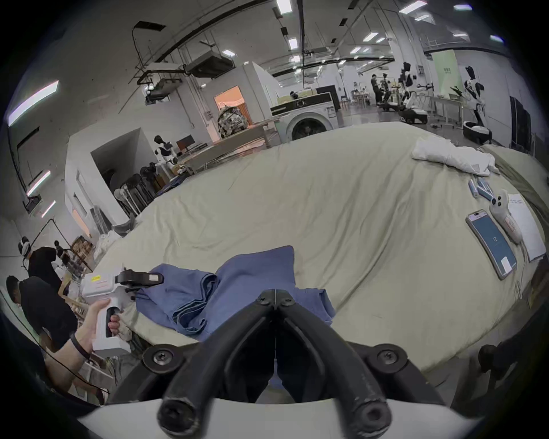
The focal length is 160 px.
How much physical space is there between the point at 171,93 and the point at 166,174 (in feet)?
10.98

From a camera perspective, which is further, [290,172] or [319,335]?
[290,172]

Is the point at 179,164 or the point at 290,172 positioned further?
the point at 179,164

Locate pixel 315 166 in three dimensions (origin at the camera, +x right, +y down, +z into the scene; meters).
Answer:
(0.143, -0.184, 0.532)

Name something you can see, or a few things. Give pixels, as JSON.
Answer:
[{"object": "shirt", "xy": [252, 273]}, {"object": "phone", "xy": [492, 248]}, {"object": "white cloth", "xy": [451, 159]}]

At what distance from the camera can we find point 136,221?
84.1cm

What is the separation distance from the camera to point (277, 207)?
421 millimetres

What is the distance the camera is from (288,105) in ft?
3.98

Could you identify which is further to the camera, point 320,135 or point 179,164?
point 179,164

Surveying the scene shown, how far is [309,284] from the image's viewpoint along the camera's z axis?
23.4cm

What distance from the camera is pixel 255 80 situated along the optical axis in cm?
426.4

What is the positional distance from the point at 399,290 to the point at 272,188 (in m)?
0.44

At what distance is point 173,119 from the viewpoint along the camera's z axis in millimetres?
4317

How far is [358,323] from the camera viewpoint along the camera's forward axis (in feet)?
0.53

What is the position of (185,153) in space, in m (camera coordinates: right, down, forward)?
(-3.022, -2.258, 4.668)

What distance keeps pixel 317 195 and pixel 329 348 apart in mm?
374

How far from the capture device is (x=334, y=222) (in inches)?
12.16

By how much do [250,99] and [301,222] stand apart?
6213 mm
